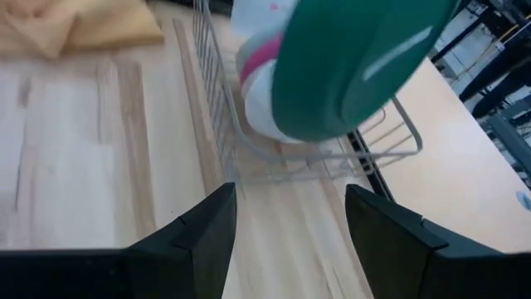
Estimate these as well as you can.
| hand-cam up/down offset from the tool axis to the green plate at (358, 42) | up by 6 cm |
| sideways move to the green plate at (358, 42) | right by 5 cm |
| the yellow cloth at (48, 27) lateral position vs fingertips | left by 31 cm |
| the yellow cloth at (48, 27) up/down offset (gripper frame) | up by 8 cm |
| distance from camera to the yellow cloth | 36 cm |
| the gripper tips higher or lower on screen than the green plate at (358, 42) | lower |
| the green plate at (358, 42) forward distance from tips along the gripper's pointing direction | 11 cm |
